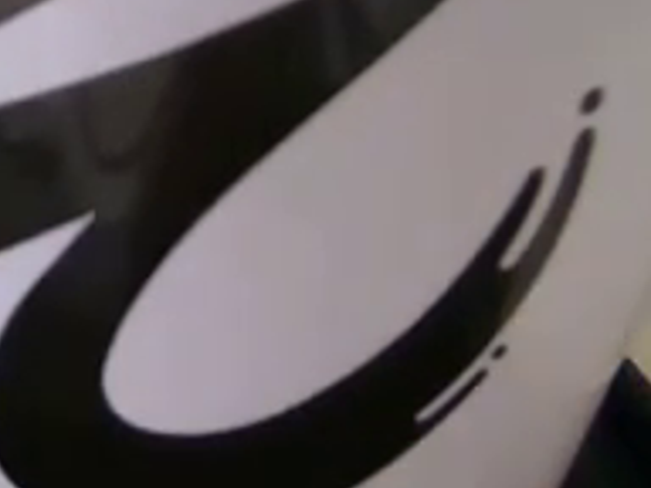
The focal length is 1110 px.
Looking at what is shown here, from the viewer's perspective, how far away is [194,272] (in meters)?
0.06

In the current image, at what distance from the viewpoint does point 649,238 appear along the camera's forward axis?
0.238ft

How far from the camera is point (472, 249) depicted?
6.4cm

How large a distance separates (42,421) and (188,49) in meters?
0.03

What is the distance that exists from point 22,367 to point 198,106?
0.02 m

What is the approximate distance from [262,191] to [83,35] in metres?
0.01

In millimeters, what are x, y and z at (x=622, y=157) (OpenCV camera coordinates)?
(16, -5, 66)

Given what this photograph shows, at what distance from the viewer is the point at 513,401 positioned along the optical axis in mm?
74

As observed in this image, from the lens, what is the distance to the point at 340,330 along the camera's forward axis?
0.210 feet

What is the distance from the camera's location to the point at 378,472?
72mm

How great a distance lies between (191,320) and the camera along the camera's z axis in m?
0.06

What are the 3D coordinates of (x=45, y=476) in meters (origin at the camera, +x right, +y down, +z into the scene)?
(-0.018, 0.015, 0.068)

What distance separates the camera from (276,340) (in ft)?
0.21

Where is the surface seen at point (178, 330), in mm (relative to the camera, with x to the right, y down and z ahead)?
(-8, 5, 62)

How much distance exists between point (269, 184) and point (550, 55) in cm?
1.5

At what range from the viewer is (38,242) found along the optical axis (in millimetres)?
59
